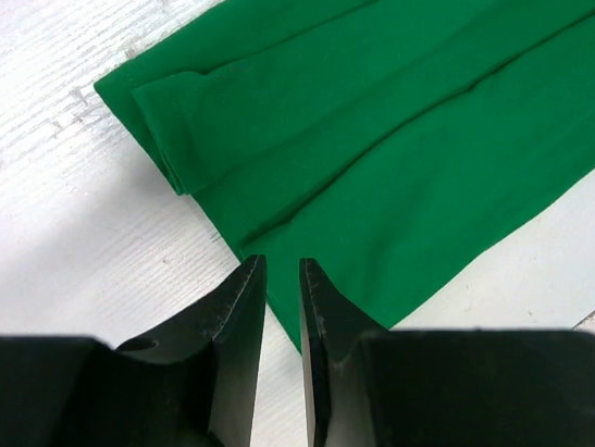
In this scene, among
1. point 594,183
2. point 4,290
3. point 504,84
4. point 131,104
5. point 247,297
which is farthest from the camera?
point 594,183

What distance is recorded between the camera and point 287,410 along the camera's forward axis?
0.919 ft

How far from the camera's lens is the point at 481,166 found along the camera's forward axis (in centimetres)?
24.7

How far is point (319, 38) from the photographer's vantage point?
0.200m

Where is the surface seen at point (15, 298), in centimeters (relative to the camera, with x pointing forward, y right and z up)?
(21.1, -14.1, -3.8)

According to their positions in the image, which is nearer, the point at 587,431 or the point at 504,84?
the point at 587,431

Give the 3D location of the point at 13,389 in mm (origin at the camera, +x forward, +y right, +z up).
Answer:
(32, -22, -13)

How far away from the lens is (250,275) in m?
0.124

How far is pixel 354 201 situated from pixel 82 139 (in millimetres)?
140

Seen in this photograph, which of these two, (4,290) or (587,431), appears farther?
(4,290)

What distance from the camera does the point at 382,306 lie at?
0.259 m

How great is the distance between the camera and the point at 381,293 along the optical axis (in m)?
0.257

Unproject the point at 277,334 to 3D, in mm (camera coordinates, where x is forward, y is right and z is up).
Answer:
(259, -12, -67)

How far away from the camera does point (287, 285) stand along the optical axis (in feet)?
0.792

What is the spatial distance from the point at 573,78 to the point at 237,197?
205mm

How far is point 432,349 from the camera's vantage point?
0.035 m

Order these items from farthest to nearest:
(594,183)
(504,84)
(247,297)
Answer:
(594,183), (504,84), (247,297)

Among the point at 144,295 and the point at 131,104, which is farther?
the point at 144,295

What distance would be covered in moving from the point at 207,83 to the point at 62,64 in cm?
6.5

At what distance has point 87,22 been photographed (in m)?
0.182

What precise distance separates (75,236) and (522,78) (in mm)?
253

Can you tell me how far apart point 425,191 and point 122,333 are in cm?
18.6

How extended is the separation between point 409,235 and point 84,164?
6.97 inches
